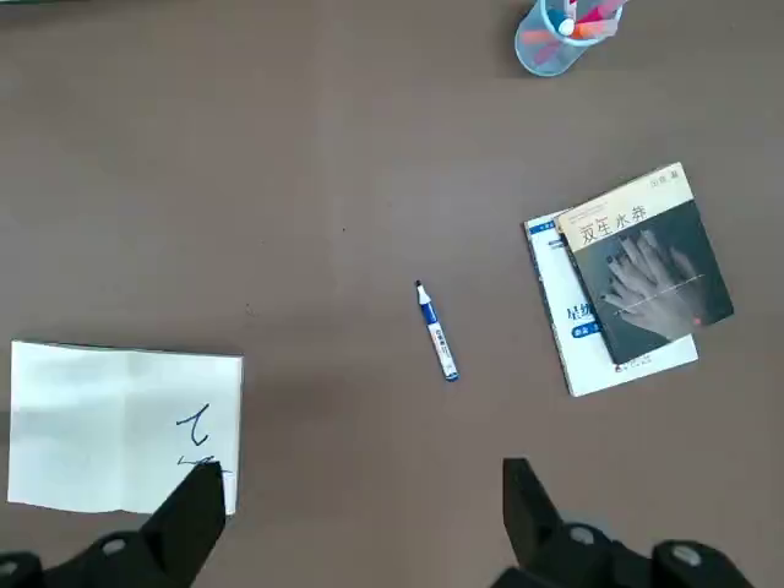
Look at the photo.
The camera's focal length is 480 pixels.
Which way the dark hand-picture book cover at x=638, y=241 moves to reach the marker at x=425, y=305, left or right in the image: left.
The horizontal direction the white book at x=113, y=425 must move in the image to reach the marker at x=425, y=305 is right.
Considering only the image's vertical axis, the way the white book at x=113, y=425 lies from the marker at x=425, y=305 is down.
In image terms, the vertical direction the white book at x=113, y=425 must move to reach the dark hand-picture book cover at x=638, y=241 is up.
